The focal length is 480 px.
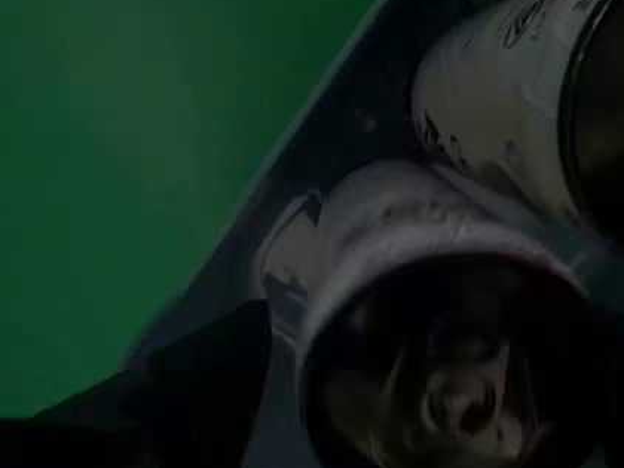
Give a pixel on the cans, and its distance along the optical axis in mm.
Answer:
(437, 323), 76 mm

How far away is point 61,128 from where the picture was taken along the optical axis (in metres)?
0.228

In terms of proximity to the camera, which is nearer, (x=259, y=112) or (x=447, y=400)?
(x=447, y=400)

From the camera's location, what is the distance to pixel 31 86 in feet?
0.733

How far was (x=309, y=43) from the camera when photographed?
21.7cm

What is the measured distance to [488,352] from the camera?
76 mm

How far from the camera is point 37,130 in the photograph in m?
0.228

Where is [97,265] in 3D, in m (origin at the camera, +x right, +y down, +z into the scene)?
(-0.104, 0.015, 0.246)

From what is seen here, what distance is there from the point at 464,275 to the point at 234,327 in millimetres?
42

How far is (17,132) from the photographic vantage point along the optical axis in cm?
22.9

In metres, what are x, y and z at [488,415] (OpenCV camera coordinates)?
(0.029, 0.030, 0.076)

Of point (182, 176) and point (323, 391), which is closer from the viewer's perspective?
point (323, 391)

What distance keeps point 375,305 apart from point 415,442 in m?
0.023

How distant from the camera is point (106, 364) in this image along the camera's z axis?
0.856 ft

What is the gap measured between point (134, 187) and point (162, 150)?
2.3 centimetres

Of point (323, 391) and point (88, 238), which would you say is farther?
point (88, 238)

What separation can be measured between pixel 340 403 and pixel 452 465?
2.1cm

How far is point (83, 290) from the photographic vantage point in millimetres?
249
